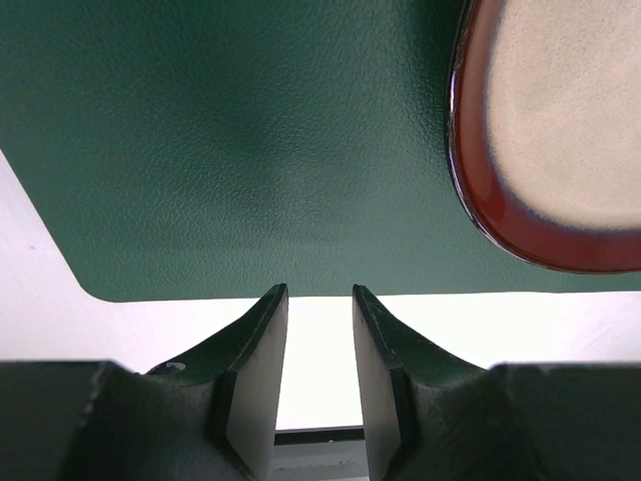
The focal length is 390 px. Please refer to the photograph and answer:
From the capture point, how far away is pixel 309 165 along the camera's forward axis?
0.139 m

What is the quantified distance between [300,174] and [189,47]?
0.176 ft

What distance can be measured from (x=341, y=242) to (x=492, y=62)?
0.088 meters

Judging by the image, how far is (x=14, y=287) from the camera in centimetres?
17.3

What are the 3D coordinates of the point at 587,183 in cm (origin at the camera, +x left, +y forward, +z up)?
(-9.9, 14.5, 2.3)

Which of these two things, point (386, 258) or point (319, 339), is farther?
point (319, 339)

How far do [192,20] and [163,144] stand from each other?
4.1cm

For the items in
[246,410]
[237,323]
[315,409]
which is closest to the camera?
[246,410]

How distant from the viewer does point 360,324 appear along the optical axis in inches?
4.39

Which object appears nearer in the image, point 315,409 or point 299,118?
point 299,118

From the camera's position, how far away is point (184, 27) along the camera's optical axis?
0.102m

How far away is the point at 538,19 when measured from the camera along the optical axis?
10.0 cm

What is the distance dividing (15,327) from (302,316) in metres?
0.146

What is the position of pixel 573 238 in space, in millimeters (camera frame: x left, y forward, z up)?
(-103, 160, 3)

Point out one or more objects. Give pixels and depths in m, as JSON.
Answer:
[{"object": "mat", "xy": [200, 120], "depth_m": 0.122}, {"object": "plate", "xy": [562, 130], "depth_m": 0.126}]

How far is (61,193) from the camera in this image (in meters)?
0.137

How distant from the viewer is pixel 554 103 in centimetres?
11.9

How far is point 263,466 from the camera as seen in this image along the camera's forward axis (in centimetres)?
8.8
